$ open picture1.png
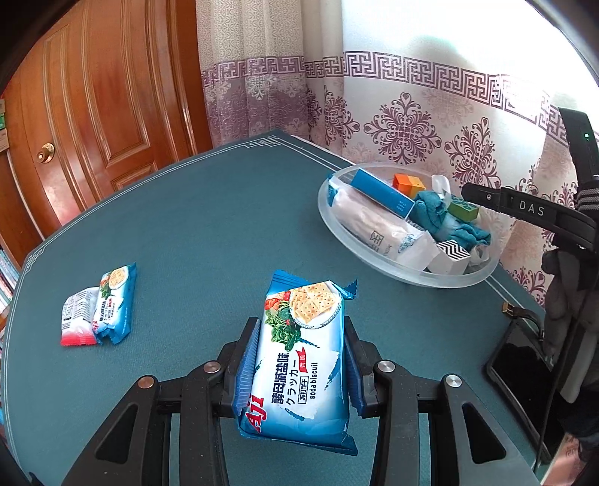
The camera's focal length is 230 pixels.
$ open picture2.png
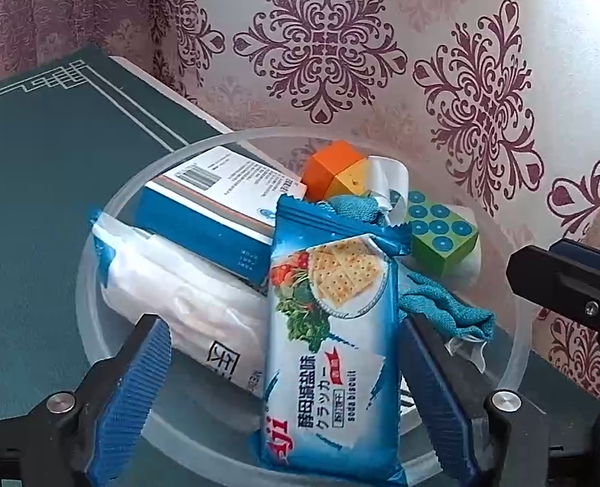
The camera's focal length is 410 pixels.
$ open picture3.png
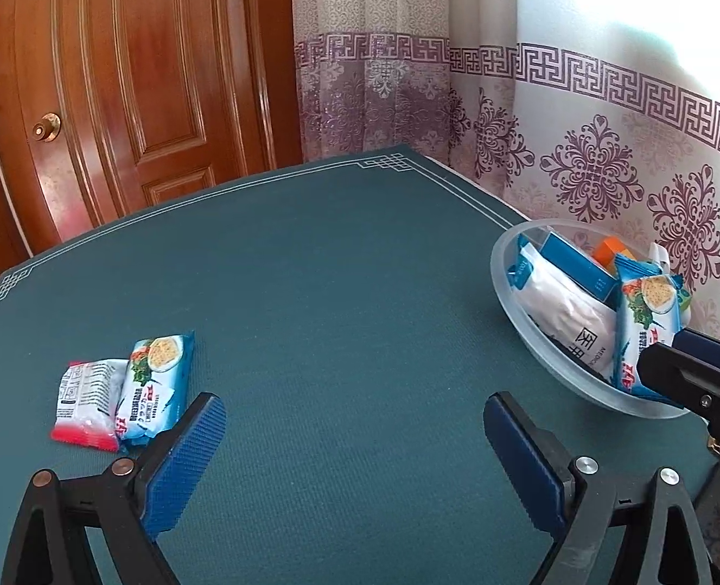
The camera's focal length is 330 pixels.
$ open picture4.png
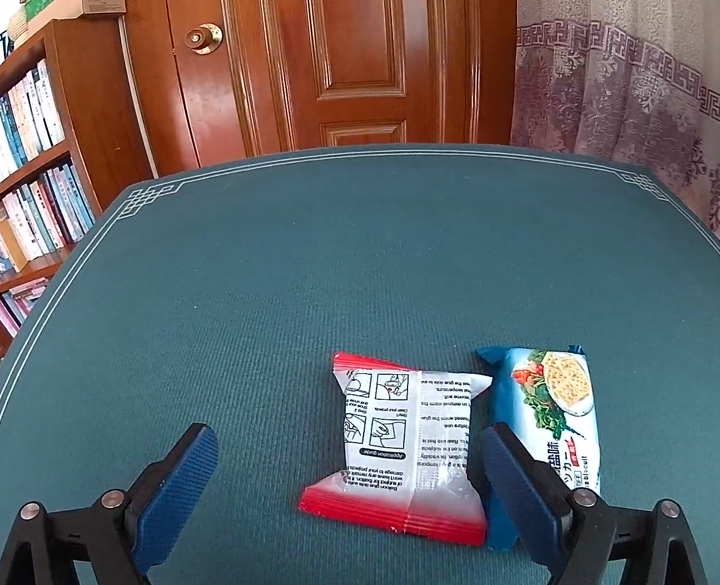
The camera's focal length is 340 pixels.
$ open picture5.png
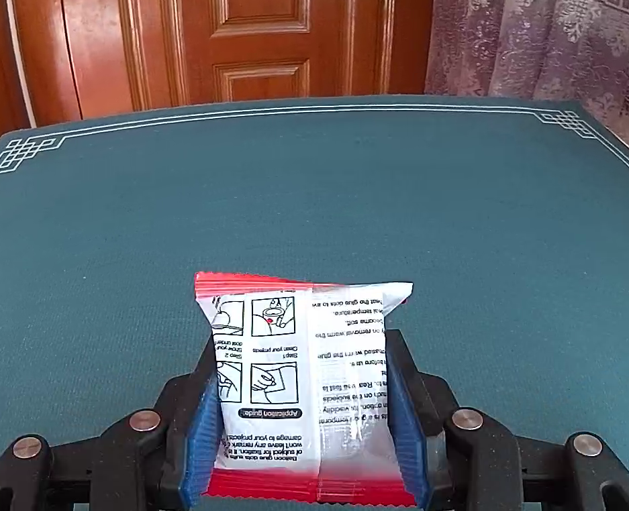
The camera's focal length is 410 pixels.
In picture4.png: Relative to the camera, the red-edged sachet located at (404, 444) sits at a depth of 106 mm.
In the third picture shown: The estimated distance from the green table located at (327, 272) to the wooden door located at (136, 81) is 729 mm.
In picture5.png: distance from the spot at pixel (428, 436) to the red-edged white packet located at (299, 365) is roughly 38 mm
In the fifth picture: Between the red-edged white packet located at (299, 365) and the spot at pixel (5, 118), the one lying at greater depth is the spot at pixel (5, 118).
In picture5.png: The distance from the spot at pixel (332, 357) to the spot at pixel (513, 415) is 133 mm.
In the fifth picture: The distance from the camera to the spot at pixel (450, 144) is 373 mm.
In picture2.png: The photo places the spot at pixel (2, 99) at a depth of 339 mm.
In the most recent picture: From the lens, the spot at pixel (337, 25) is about 715 mm away.
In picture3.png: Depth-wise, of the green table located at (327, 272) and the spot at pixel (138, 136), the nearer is the green table located at (327, 272).
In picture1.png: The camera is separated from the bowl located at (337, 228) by 209 mm.
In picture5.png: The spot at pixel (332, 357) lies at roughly 103 mm from the camera.
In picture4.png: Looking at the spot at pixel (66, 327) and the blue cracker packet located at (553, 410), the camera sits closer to the blue cracker packet located at (553, 410).
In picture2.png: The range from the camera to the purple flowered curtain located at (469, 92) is 243 mm.
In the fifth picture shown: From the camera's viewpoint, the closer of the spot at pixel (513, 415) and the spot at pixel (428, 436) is the spot at pixel (428, 436).
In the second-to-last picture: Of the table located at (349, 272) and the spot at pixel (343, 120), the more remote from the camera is the spot at pixel (343, 120).
